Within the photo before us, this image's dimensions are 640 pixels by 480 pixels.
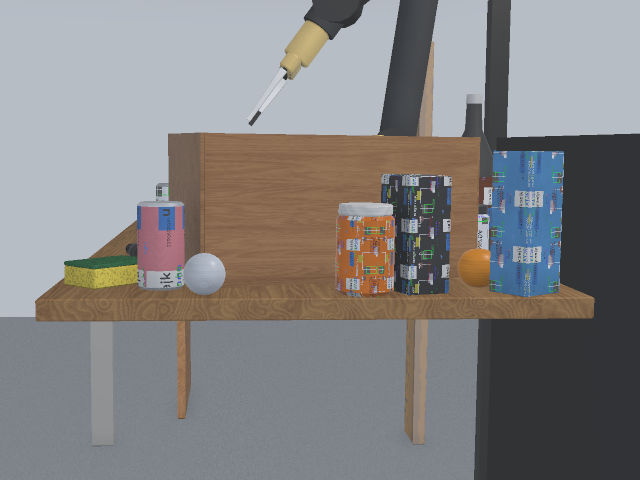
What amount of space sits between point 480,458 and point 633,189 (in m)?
1.348

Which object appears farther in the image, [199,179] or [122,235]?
[122,235]

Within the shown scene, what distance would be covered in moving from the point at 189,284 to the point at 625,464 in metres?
1.048

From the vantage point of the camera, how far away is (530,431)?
2.444 m

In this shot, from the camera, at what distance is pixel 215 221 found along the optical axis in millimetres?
1335

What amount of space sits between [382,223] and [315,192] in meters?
0.155

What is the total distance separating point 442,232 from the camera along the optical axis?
130.9cm

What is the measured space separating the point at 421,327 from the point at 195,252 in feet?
7.051

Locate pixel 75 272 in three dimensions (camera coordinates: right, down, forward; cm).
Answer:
(-34.7, 4.6, 133.9)

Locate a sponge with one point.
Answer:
(101, 272)

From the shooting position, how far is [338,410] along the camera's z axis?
390.1 centimetres

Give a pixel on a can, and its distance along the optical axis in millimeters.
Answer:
[160,245], 1305 millimeters

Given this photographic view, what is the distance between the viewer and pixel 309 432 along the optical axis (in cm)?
359.7

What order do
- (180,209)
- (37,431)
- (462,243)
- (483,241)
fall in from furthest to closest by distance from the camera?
(37,431)
(483,241)
(462,243)
(180,209)

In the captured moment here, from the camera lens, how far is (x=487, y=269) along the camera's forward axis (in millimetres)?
1351

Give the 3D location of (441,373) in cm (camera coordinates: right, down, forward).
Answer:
(58.7, 64.5, 456.1)

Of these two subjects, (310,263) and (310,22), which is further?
(310,22)

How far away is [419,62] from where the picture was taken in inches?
72.96

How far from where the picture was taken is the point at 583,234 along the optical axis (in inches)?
81.90
